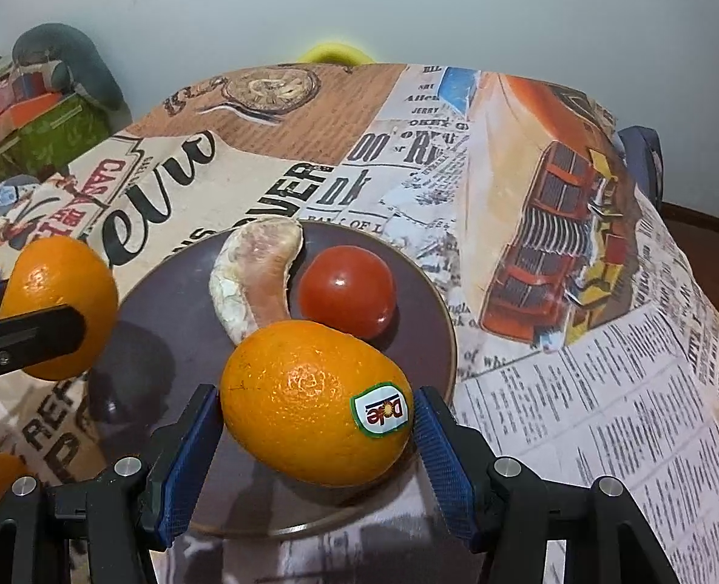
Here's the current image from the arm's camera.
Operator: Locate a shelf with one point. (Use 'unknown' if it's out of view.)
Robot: unknown
